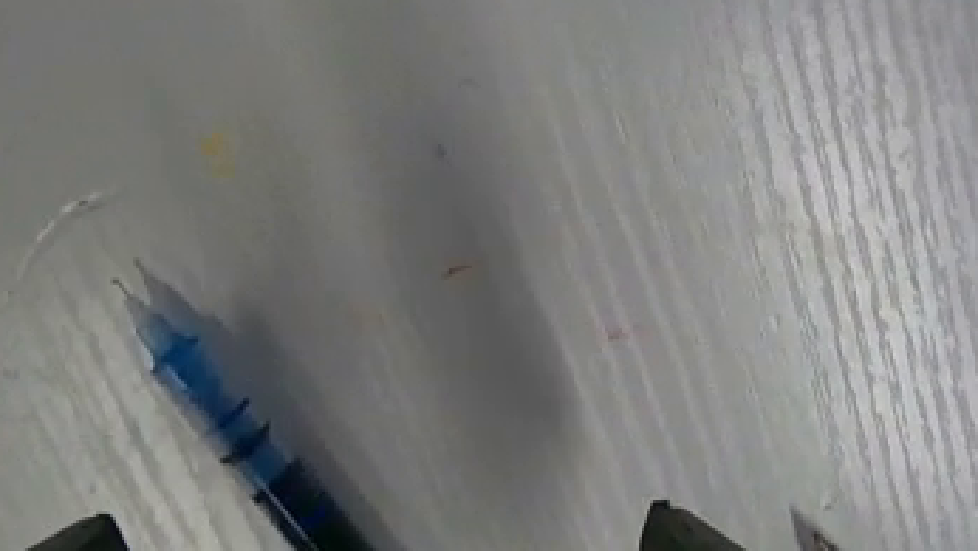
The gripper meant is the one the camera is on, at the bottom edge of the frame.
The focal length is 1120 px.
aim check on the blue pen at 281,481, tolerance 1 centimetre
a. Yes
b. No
b
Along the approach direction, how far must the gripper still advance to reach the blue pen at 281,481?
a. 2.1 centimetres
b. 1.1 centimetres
a
